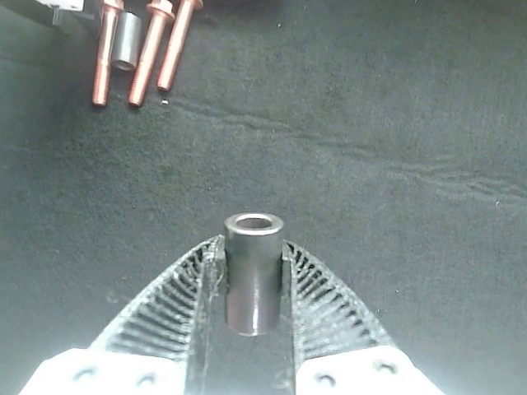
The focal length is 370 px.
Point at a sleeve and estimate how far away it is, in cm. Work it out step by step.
Position in the image: (254, 257)
Edges: (254, 213), (254, 335)
Apparent size = 335 − 213 = 122 px
True size ≈ 4.1 cm
Distance = focal length × true size ÷ apparent size = 370 × 4.1 ÷ 122 = 12.4 cm
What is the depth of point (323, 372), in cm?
7.6
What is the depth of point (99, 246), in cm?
25.8
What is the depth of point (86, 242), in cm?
25.8
